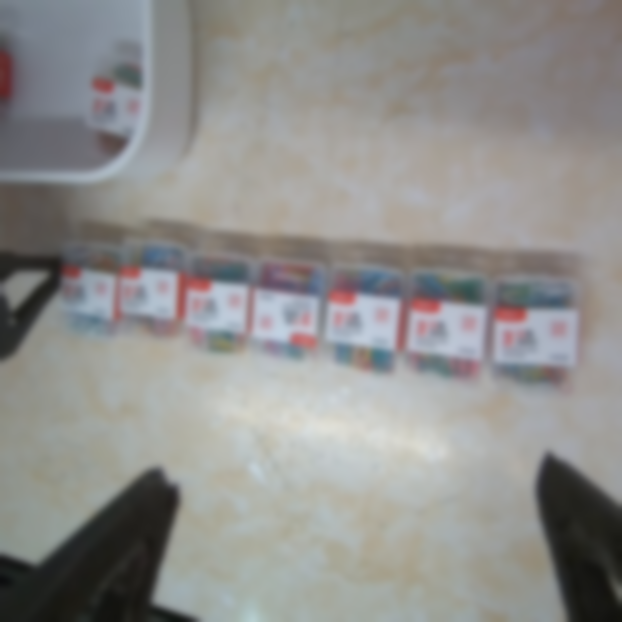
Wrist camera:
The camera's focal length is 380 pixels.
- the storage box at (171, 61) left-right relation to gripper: Left
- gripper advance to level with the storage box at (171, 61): 8.6 inches
